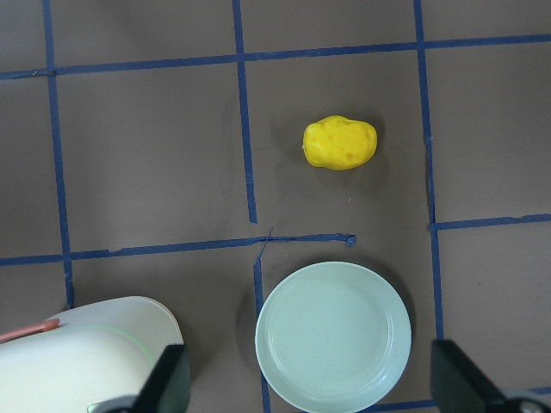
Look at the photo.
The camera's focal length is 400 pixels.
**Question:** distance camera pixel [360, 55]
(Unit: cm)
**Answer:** Around 51.9 centimeters.

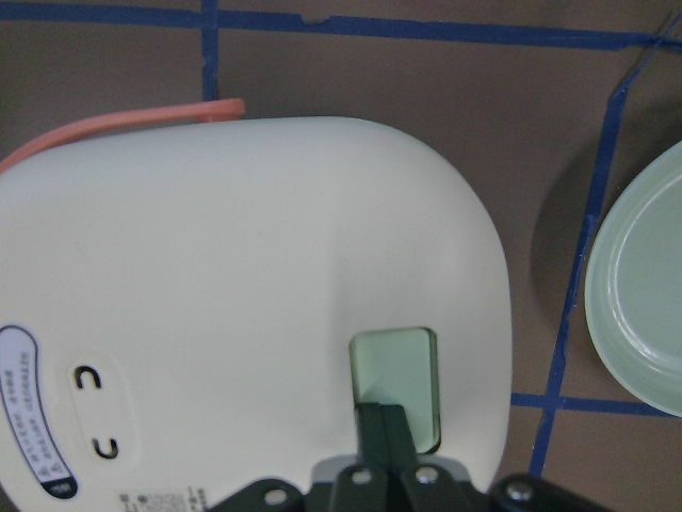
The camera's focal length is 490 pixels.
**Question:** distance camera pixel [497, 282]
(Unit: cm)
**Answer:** Around 15.2 centimeters.

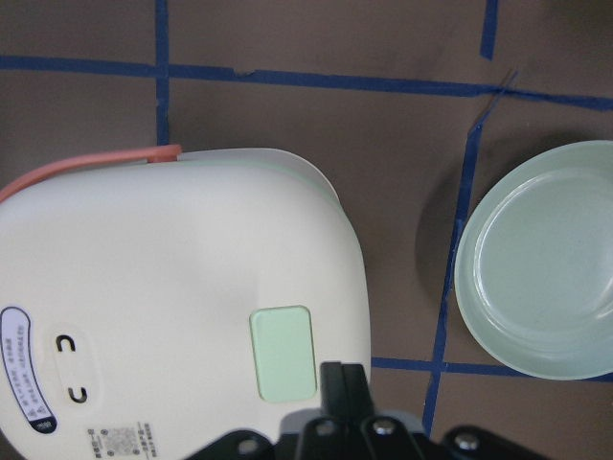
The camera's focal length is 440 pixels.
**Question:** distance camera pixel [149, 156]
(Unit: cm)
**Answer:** Around 20.8 centimeters.

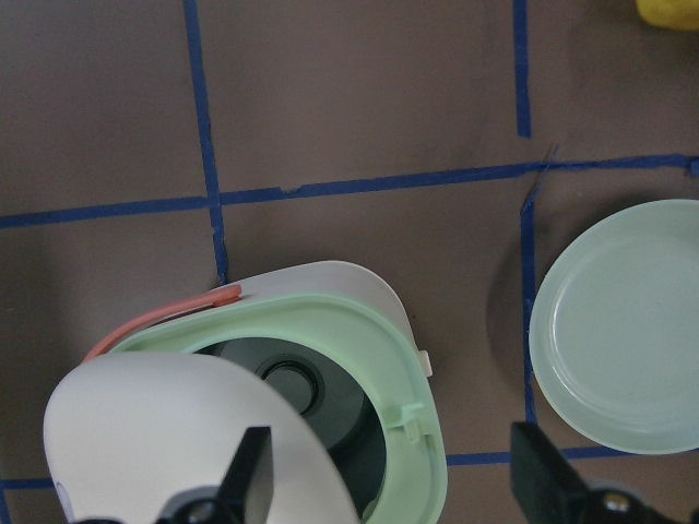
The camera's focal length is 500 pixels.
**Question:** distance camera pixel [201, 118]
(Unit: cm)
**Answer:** Around 39.3 centimeters.

